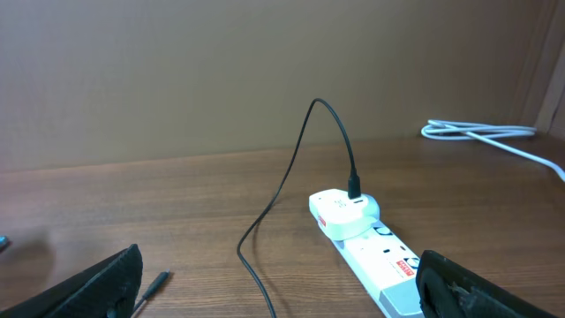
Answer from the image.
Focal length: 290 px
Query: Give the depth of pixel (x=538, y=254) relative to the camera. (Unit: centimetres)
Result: Around 30.9cm.
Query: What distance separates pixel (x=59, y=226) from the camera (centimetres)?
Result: 44.4cm, roughly.
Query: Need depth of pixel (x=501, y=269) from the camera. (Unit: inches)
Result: That's 11.7in.
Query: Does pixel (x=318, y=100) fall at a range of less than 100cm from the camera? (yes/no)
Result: Yes.
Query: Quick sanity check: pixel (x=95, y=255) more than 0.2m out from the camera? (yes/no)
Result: Yes.
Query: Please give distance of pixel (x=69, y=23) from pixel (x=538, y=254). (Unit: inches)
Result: It's about 30.9in.
